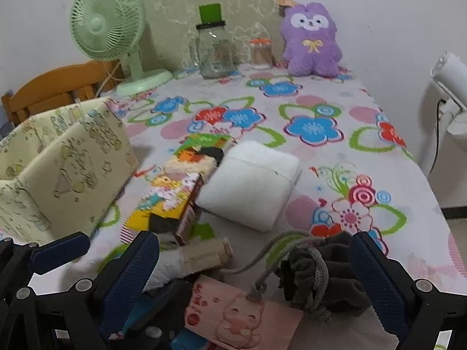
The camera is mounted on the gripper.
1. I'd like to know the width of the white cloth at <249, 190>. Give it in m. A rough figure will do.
Probably around 0.07 m.
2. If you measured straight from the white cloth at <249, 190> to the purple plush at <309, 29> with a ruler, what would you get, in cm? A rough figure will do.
Around 46 cm, point to point.
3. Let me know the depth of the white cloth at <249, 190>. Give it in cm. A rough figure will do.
The camera is 20 cm from the white cloth at <249, 190>.
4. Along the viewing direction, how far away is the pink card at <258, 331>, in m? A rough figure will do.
I'd estimate 0.12 m.
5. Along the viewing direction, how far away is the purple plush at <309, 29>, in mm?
It's about 489 mm away.
